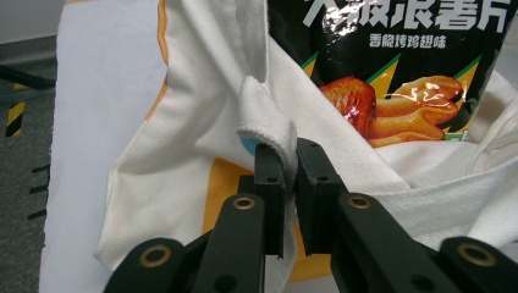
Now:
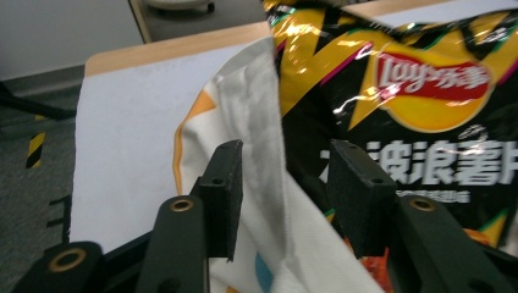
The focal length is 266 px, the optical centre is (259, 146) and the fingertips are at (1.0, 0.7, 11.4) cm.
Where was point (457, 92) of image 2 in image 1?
out of view
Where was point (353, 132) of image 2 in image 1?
out of view
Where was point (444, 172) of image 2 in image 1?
[425, 15]
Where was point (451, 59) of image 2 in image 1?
out of view
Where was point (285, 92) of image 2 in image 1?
out of view
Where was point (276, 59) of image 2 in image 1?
out of view
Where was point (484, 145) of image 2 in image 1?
out of view
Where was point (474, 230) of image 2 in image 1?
[450, 77]
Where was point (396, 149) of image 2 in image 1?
out of view
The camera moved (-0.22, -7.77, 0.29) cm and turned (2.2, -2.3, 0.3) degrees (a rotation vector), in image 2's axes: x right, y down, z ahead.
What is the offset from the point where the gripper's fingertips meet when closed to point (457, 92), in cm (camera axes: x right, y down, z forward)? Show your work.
In image 1: out of view, so can't triangulate
Depth by eye ~ 13.2 cm
Right of the camera = (x - centre x) * depth / focal length = (457 - 259) * 13.2 / 266 = 9.8 cm
Down from the camera = (y - centre y) * depth / focal length = (92 - 146) * 13.2 / 266 = -2.7 cm
From the fingertips = (right, down, depth) - fingertips = (9.8, -2.7, 13.2) - (1.0, 0.7, 11.4) = (8.8, -3.4, 1.8) cm
Between the fingers? no
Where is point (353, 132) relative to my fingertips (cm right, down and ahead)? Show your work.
In image 1: out of view, so can't triangulate
Depth by eye ~ 13.4 cm
Right of the camera = (x - centre x) * depth / focal length = (353 - 259) * 13.4 / 266 = 4.7 cm
Down from the camera = (y - centre y) * depth / focal length = (132 - 146) * 13.4 / 266 = -0.7 cm
From the fingertips = (right, down, depth) - fingertips = (4.7, -0.7, 13.4) - (1.0, 0.7, 11.4) = (3.7, -1.4, 2.0) cm
Between the fingers? no
